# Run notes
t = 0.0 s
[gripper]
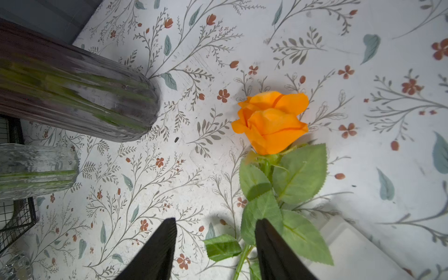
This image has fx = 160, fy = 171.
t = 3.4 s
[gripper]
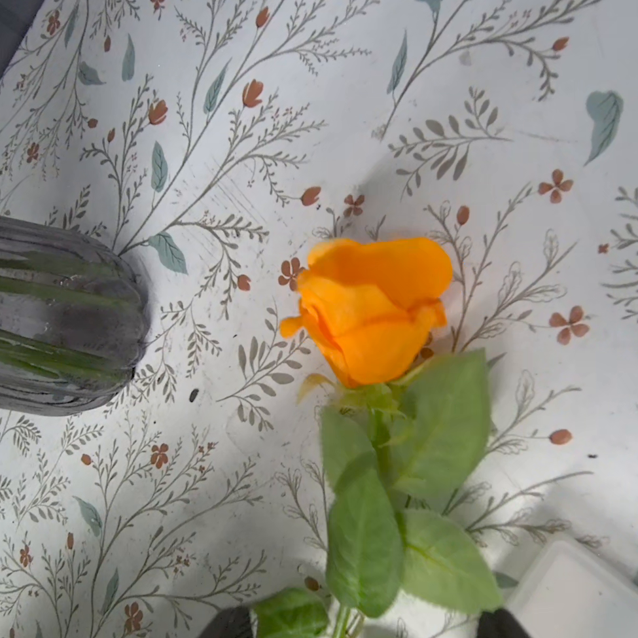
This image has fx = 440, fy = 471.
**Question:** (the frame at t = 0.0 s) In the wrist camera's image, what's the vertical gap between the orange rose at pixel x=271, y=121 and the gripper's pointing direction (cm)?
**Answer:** Up by 4 centimeters

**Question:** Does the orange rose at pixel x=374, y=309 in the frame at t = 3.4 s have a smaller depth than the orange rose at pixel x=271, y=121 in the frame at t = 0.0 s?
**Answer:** No

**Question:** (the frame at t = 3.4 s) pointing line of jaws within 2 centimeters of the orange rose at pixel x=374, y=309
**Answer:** No

